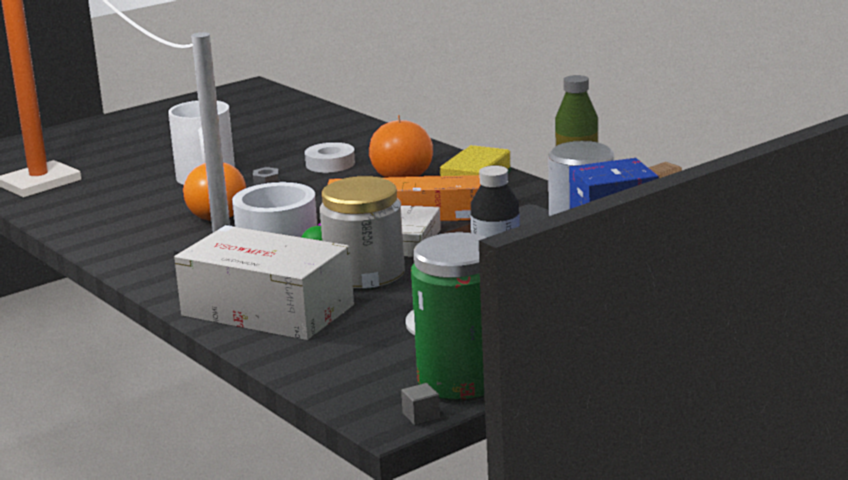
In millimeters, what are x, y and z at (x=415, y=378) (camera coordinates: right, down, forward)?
(-8, 133, 1497)

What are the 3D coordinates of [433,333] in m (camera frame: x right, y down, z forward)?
(0.009, 0.085, 1.425)

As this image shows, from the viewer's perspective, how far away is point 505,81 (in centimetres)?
523.0

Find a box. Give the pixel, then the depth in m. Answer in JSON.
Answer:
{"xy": [265, 281], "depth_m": 1.586}

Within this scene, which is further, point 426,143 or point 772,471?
point 426,143

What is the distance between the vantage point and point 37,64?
11.944 feet

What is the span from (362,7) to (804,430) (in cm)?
504.2

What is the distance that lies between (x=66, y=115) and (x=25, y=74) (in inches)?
68.84

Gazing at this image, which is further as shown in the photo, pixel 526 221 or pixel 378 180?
pixel 526 221

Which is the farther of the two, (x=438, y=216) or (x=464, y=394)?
(x=438, y=216)

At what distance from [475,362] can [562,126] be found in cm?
50.1

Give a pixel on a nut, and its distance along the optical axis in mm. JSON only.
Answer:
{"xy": [265, 176], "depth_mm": 2007}

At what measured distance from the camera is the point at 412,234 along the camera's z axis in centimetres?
176.6

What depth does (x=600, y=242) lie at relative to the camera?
1.19 meters

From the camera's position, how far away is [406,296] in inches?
66.00

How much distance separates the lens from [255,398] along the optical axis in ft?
5.01

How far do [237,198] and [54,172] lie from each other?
353 millimetres

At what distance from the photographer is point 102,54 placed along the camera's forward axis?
19.110 ft

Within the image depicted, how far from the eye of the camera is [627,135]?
4.64 meters
